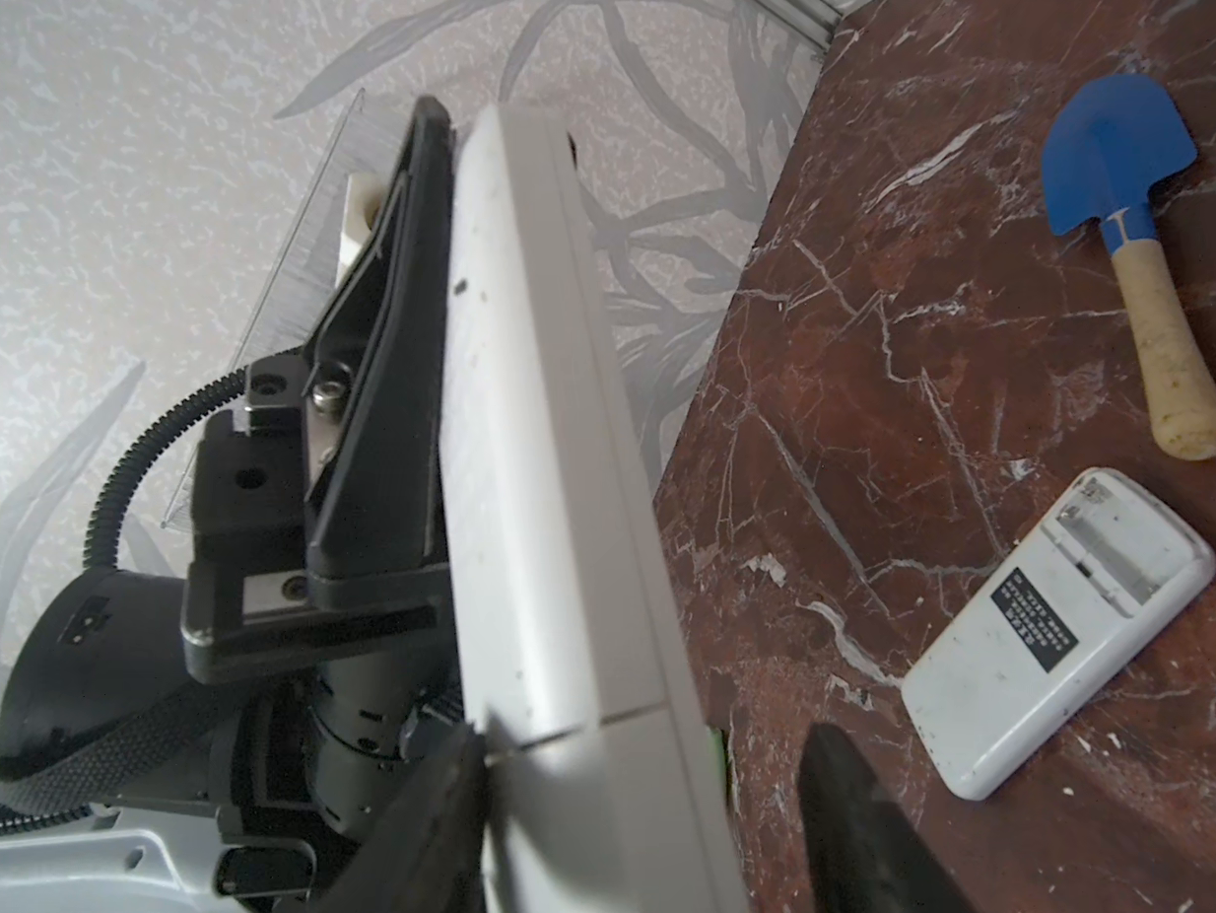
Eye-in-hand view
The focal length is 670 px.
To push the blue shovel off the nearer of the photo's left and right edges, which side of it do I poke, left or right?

left

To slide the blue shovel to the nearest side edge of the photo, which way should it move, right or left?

right

